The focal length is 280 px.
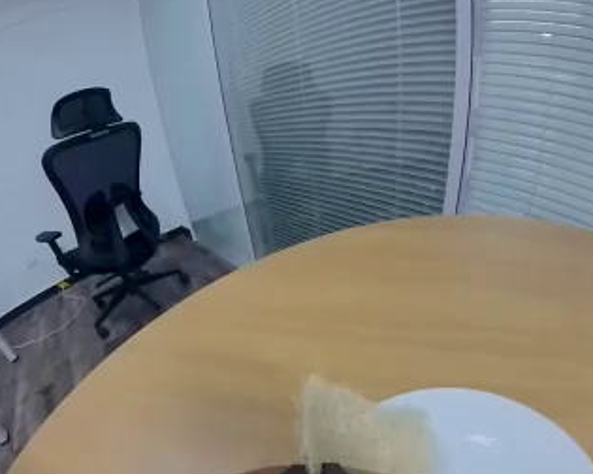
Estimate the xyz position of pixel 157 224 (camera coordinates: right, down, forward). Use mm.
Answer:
(-808, -100, 1639)

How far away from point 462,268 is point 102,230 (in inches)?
61.89

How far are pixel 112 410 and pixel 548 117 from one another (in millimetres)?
756

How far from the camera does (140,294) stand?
1648mm

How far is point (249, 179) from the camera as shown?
4.729ft

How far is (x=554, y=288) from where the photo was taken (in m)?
0.225

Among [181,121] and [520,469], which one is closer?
[520,469]

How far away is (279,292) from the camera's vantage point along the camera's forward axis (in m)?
0.271

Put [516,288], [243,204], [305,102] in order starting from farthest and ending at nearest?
[243,204] → [305,102] → [516,288]

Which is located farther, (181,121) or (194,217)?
(194,217)

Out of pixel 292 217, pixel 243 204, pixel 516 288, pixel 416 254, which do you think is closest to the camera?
pixel 516 288

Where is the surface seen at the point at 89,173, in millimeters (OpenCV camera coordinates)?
(-960, -348, 1247)

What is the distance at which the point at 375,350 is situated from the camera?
0.183 meters

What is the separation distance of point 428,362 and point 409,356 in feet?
0.045

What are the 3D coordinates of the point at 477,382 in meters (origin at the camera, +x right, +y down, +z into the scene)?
(0.116, 0.086, 0.143)

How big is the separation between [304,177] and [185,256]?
61.21 inches

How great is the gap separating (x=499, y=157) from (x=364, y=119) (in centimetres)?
38.1

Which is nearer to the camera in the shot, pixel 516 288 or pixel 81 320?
pixel 516 288

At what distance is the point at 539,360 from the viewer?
149 mm

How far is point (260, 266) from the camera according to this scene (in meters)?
0.329

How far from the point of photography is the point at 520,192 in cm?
52.1

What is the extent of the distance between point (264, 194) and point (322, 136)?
0.498 m

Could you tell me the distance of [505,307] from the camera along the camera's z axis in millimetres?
208
